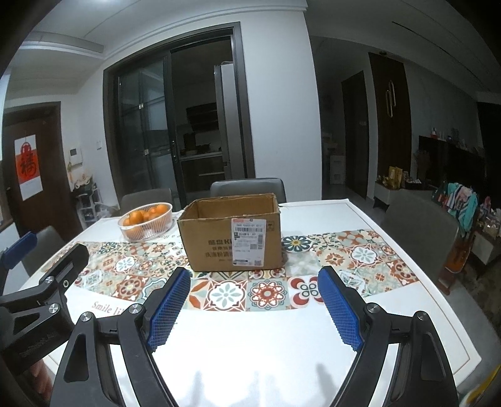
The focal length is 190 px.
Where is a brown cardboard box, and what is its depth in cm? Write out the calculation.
Location: (204, 224)
Endpoints: (181, 237), (280, 230)
Size in the image = √((280 - 181)² + (237 - 230)²) = 99 px
Physical size ≈ 23.0 cm
Depth = focal length × physical size / size in the image = 190 × 23.0 / 99 = 44.1 cm
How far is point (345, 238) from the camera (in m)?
0.55
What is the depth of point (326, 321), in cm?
30.4
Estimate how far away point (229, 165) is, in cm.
184.9
